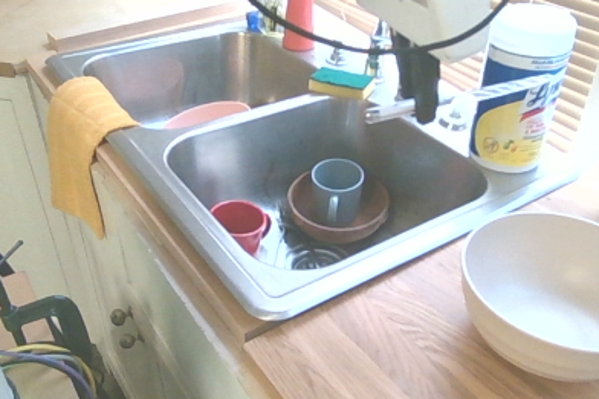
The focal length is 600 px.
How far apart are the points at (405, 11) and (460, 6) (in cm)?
7.3
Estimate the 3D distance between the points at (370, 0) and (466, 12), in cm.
14.8
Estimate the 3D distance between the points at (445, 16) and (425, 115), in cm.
15.5
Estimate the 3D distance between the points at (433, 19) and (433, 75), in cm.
9.8
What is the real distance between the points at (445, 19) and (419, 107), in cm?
14.1
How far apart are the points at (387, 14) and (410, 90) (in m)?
0.080
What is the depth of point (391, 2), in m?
0.530
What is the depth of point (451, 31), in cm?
45.2
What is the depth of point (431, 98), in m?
0.578
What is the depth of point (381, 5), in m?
0.555
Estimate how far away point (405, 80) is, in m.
0.585
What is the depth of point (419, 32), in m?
0.499
